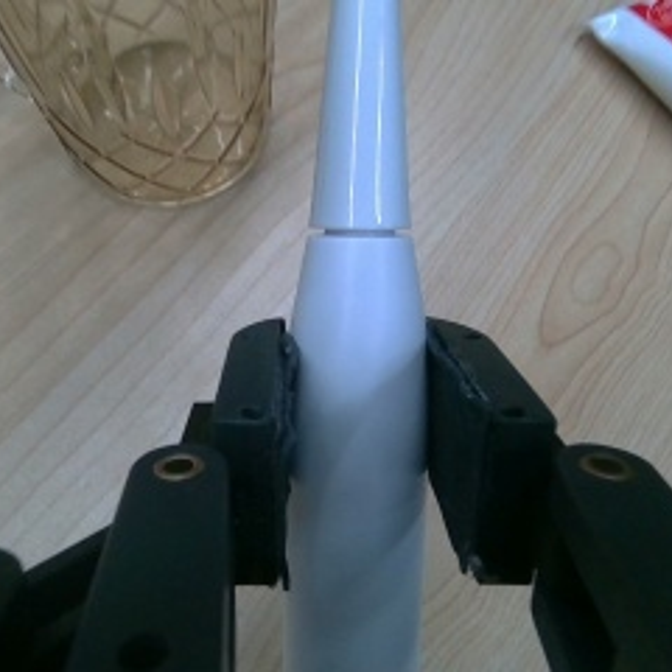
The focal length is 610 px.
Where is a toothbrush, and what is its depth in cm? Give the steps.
Pixel: (354, 511)
Edges: (295, 335), (423, 337)
Apparent span = √((423 - 295)² + (337 - 335)²) = 128 px
True span ≈ 2.0 cm
Distance from the camera = focal length × true span / apparent span = 610 × 2.0 / 128 = 9.5 cm
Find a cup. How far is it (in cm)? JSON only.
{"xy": [141, 74], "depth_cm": 14.9}
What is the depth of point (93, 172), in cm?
19.0
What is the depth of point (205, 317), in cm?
19.0
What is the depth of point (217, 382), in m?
0.183
